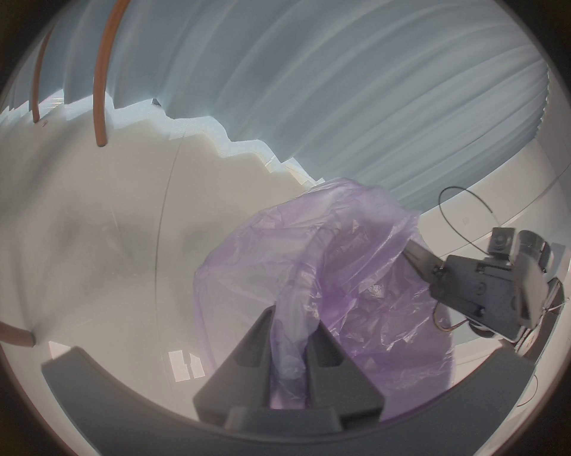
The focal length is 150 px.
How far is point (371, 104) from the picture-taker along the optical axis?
435 mm

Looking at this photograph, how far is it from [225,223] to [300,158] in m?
0.494

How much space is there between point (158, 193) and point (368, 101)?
723 mm

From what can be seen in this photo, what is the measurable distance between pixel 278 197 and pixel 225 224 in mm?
236

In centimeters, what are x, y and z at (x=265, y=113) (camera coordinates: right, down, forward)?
(-6.4, -35.7, 41.1)

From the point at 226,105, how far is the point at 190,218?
1.223 feet

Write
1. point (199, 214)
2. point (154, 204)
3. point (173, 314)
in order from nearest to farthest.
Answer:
point (173, 314) < point (154, 204) < point (199, 214)

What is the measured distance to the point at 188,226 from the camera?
11.37 inches

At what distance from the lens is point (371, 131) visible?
0.502 metres

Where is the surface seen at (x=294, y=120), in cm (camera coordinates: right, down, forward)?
(3.1, -38.6, 48.0)

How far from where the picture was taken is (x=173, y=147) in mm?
328

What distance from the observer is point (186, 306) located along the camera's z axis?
225mm

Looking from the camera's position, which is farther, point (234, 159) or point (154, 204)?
point (234, 159)

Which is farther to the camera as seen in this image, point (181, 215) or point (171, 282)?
point (181, 215)

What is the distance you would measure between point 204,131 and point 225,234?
0.374 meters

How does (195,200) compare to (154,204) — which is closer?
(154,204)

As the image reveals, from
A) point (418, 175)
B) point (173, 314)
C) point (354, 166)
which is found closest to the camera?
point (173, 314)

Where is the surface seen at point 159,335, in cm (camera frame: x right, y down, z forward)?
(-20.4, 17.4, 17.4)

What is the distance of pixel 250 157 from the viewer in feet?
1.744

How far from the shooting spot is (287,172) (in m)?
0.654

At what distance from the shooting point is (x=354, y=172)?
74.5cm

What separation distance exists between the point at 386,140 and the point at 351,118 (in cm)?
21.4

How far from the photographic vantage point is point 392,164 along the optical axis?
72.3cm
